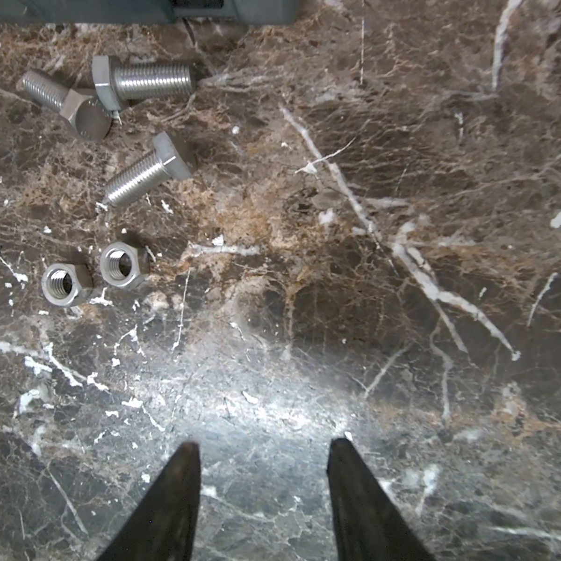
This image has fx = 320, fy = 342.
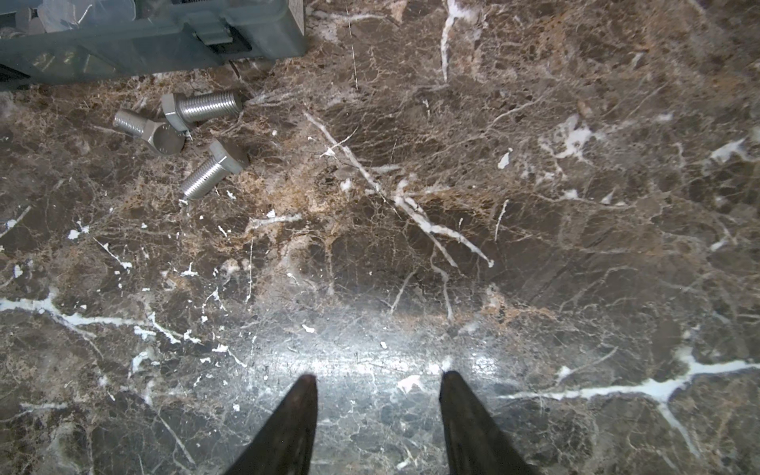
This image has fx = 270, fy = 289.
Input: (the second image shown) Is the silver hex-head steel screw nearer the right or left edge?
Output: left
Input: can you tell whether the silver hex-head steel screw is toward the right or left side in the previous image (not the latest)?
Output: left
